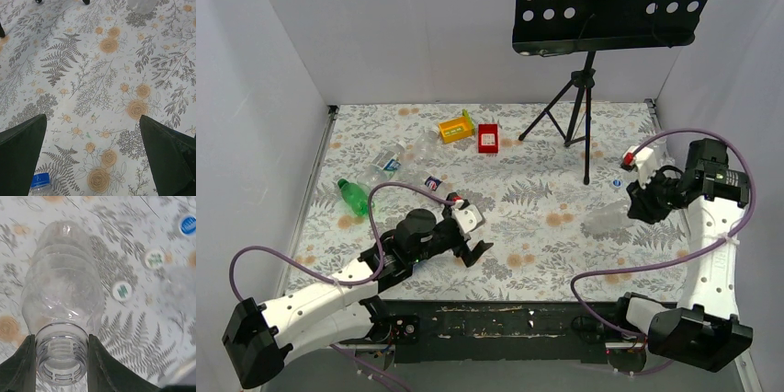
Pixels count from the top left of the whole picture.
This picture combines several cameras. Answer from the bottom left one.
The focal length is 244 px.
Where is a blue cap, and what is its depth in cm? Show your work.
Location: (188, 225)
Edge pixels: (189, 215), (189, 235)
Size in the image = 235 - 215 = 20 px
Real size ≈ 2.6 cm
Depth = focal length · real size / size in the image = 244 · 2.6 / 20 = 31.7 cm
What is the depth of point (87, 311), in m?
0.150
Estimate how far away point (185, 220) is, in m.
0.329
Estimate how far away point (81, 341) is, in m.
0.137
